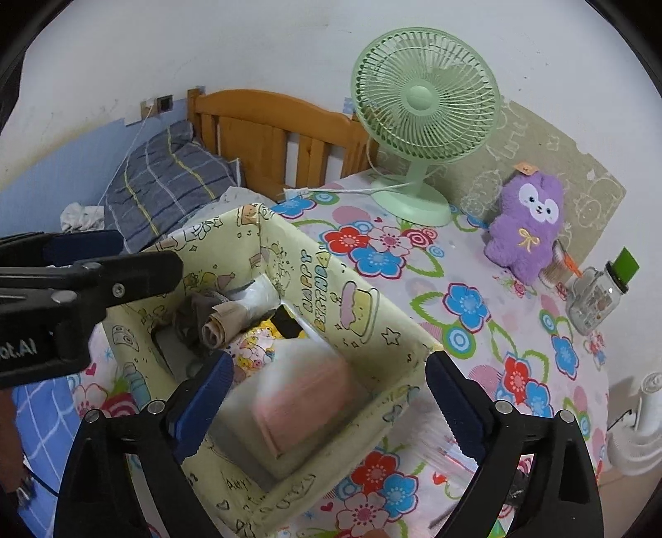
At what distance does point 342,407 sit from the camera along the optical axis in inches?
6.48

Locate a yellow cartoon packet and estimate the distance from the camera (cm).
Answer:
(257, 348), 18.0 cm

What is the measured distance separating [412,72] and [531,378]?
0.428 meters

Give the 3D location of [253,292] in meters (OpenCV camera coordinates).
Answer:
(-0.066, 0.008, 0.214)

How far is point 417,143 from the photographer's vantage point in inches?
12.17

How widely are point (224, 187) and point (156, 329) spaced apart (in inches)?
27.64

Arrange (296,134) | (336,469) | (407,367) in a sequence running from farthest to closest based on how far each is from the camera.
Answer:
(296,134), (407,367), (336,469)

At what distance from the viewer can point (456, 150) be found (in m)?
0.298

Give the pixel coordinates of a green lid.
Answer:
(626, 265)

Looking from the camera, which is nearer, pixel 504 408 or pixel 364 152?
pixel 504 408

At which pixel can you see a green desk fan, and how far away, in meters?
[426, 95], 0.242 meters

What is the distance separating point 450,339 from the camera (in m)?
0.266

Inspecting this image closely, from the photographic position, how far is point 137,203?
2.136ft

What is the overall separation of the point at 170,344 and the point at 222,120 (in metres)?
0.966

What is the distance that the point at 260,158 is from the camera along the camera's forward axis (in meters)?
0.786

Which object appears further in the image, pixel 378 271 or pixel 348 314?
pixel 378 271

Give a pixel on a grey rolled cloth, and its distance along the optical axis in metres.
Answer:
(188, 323), 0.184 metres

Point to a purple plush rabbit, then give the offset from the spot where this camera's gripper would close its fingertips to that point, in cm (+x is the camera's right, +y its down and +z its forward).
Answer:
(526,224), offset (33.7, -13.8, 20.3)

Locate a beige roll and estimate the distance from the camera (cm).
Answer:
(217, 329), 16.7 cm

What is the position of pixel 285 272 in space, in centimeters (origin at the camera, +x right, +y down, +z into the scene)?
(-3.8, -0.9, 21.9)

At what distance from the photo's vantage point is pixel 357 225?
388 mm

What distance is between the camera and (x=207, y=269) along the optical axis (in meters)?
0.210

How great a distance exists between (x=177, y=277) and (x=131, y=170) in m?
1.018
